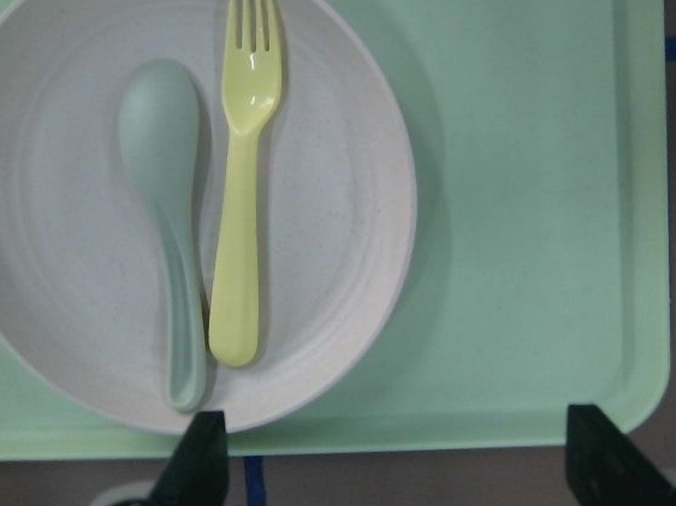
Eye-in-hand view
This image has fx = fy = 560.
[request] Estimate the left/right move needed to align the gripper with the round off-white plate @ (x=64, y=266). Roughly is fine. Tell me briefly.
[reply] 6 inches left, roughly.
[request] I'm aiming for the slim pale-yellow fork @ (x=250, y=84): left or right from here? Tell me briefly.
[reply] The answer is left.
[request] How much approach distance remains between the fingertips and the slim pale-yellow fork? Roughly is fine. Tell me briefly.
[reply] That'd be 3 inches.
[request] Fingertips to the grey-green spoon: how far? Roughly is fine. Tell me briefly.
[reply] About 6 inches from the grey-green spoon.
[request] In this wrist-cam shot, should you move up or down to point straight at the round off-white plate? Tell me briefly.
[reply] Should be up.
[request] In the eye-in-hand camera, how far vertically is the slim pale-yellow fork from the gripper's approach line? Roughly is fine. Tell me briefly.
[reply] It's 4 inches up.
